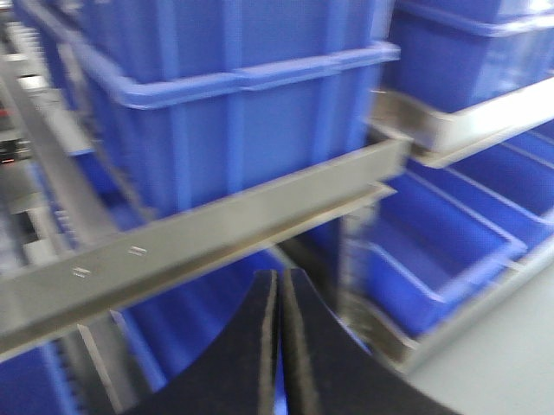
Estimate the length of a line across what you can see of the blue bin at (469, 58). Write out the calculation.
True span ≈ 14.9 cm
Edges: (465, 107), (473, 20)
Span in pixels = sqrt((473 - 465)^2 + (107 - 20)^2) = 87 px
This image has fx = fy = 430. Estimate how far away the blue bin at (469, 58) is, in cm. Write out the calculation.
Depth = focal length * true span / span in pixels = 430 * 14.9 / 87 = 73.6 cm
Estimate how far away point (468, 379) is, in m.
1.23
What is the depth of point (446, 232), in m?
1.31
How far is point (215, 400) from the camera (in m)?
0.06
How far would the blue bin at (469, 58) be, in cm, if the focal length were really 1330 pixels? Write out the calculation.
Depth = focal length * true span / span in pixels = 1330 * 14.9 / 87 = 227.8 cm
